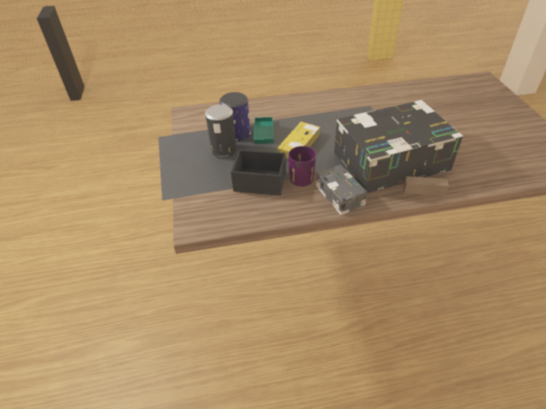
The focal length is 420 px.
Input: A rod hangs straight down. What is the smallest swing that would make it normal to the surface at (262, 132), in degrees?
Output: About 0°.
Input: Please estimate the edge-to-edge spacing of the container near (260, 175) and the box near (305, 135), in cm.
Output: About 4.7 centimetres.
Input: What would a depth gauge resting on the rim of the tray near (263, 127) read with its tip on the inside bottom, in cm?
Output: About 1.3 centimetres.
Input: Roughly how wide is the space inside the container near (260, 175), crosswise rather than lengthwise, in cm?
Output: About 7.7 centimetres.
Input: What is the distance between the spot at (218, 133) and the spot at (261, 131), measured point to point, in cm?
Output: About 17.0 centimetres.
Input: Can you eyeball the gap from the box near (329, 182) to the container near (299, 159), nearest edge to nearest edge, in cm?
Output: About 1.2 centimetres.
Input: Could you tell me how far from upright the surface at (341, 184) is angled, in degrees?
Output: About 90°.
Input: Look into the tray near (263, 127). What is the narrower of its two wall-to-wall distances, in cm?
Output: About 4.8 centimetres.
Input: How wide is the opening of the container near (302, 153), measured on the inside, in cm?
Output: About 6.1 centimetres.
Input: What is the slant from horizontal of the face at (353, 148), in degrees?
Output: About 90°.
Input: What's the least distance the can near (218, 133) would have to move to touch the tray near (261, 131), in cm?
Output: About 4.9 centimetres.
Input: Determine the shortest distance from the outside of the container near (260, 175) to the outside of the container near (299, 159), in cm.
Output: About 0.9 centimetres.
